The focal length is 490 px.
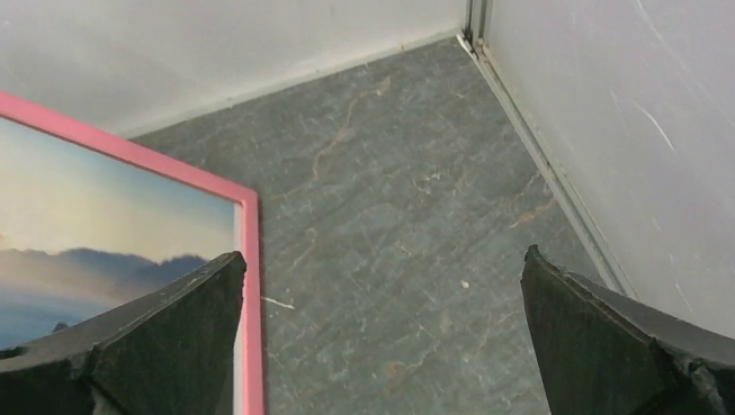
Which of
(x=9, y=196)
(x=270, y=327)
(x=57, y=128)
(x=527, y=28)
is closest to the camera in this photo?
(x=9, y=196)

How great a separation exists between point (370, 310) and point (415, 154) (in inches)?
8.64

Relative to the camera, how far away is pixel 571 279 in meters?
0.112

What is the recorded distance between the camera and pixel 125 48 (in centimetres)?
64.4

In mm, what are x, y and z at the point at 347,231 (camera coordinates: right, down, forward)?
(-24, 30, 611)

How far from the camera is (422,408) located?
0.503 m

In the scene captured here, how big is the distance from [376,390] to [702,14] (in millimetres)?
447

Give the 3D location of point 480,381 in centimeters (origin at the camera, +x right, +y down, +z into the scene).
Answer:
(11.9, 18.4, 50.8)

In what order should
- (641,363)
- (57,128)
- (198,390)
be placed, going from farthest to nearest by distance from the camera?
1. (57,128)
2. (198,390)
3. (641,363)

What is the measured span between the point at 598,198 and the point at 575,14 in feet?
0.697

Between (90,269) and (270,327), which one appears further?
(270,327)

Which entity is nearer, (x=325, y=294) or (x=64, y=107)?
(x=325, y=294)

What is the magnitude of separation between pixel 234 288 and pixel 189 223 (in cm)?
43.6

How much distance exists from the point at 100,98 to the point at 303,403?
50.5 cm

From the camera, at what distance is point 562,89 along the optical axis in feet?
1.904

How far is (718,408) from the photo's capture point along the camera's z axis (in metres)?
0.059

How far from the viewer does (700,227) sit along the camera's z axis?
1.373 feet

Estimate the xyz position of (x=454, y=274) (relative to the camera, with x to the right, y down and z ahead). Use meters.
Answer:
(0.102, 0.079, 0.566)

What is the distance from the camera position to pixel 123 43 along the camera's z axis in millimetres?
634

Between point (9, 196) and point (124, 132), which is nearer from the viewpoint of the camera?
point (9, 196)

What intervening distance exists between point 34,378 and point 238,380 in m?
0.479

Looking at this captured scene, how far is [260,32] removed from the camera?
67.9 centimetres

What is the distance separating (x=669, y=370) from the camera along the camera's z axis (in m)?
0.069
